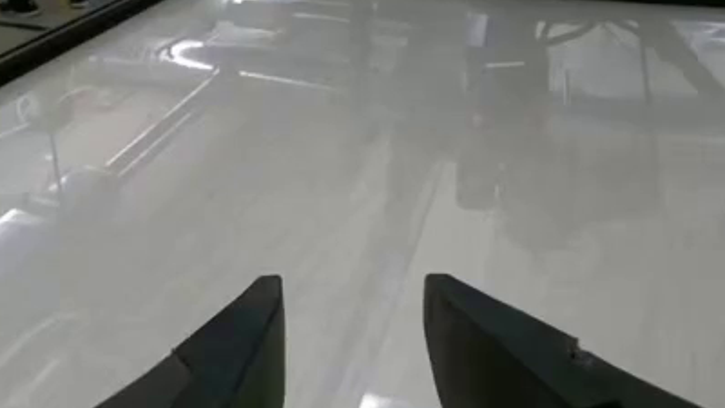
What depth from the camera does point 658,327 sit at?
27.0cm

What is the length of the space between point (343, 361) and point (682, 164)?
257 millimetres

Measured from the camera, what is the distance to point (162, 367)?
0.066 metres

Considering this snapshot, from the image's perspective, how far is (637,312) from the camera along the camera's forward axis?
0.908 ft

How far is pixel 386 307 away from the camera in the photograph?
0.273 m

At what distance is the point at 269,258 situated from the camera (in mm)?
301

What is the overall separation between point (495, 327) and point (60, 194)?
1.082ft

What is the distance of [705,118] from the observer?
1.397 feet

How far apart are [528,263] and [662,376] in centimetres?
7.6

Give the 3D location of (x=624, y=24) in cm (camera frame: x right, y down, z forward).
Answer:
(24.4, -16.9, 58.0)

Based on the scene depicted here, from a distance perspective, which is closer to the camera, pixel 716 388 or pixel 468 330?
pixel 468 330

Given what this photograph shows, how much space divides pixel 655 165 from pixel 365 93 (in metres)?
0.203

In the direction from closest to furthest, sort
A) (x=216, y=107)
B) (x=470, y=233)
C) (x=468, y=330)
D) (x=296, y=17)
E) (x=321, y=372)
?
(x=468, y=330) → (x=321, y=372) → (x=470, y=233) → (x=216, y=107) → (x=296, y=17)

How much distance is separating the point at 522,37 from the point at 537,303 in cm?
34.4

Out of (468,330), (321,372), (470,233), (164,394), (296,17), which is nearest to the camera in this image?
(164,394)

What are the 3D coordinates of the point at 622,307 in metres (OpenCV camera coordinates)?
(0.117, 0.047, 0.280)

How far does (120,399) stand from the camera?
2.30 inches

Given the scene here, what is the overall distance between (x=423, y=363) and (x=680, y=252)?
153mm

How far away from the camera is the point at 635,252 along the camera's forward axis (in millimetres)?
311

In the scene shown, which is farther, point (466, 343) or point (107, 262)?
point (107, 262)

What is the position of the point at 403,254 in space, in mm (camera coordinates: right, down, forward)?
(20, 26, 305)

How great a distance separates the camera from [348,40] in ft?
1.799

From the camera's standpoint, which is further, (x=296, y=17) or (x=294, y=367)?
(x=296, y=17)
